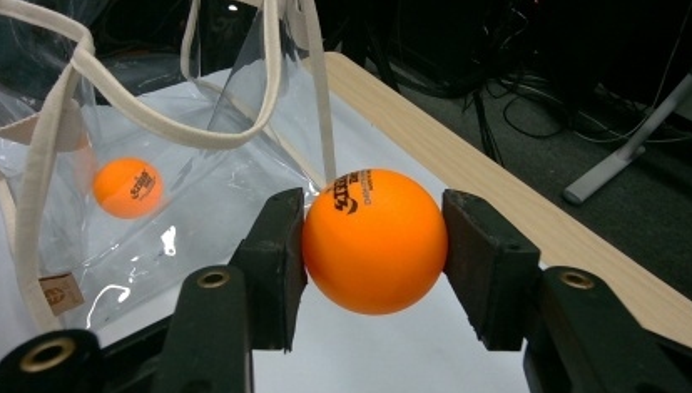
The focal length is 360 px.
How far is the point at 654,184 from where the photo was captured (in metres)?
1.335

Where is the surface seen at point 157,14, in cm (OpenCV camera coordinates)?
(-18.0, -17.5, 34.5)

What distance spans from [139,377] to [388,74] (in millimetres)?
1585

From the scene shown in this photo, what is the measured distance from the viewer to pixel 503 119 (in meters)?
1.540

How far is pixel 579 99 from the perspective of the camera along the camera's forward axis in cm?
142.8

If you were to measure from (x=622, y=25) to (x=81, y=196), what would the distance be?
4.944 ft

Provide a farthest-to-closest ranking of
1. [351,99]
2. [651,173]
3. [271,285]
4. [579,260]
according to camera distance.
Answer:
[651,173]
[351,99]
[579,260]
[271,285]

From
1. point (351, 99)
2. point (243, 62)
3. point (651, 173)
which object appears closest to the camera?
point (243, 62)

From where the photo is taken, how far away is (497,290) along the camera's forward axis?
0.071 meters

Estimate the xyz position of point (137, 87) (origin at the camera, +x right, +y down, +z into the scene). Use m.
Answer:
(-0.227, -0.119, 0.393)

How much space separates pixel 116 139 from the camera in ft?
1.279

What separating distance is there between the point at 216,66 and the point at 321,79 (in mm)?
205

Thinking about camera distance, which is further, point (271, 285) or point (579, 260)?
point (579, 260)

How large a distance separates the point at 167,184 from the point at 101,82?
10.3 cm

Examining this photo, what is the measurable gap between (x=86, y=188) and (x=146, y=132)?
19.7cm

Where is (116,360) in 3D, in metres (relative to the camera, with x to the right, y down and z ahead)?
(-0.039, 0.028, 0.061)

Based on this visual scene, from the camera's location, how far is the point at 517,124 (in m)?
1.527

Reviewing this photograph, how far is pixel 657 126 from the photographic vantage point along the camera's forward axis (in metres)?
1.255

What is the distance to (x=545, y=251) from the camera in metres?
0.360

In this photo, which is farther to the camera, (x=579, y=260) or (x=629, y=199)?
(x=629, y=199)

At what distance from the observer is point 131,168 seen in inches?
8.95

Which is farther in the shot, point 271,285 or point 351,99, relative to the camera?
point 351,99

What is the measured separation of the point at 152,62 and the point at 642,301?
0.519m
